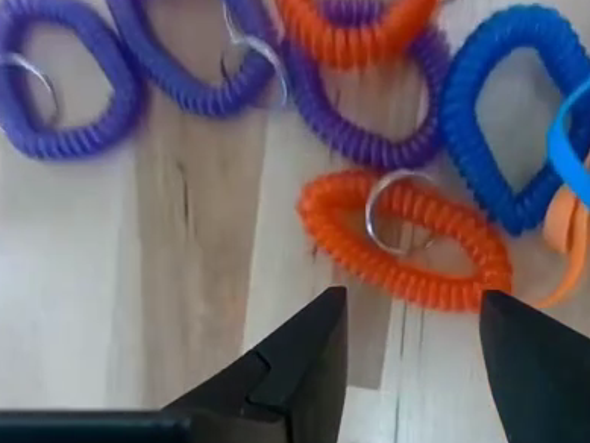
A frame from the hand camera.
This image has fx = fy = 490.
**Question:** If the orange coil at (337, 193) were knocked directly away from the blue coil at (525, 25), would it slide toward the right or left edge of the picture?
**Answer:** Left

**Question:** If the blue coil at (525, 25) and the orange coil at (337, 193) are sorted by x with reverse=False, which ends up last, the blue coil at (525, 25) or the orange coil at (337, 193)?
**Answer:** The blue coil

**Question:** To crop the blue coil at (525, 25) out of the photo while keeping the orange coil at (337, 193), which edge should you trim from: bottom or top?
**Answer:** Top

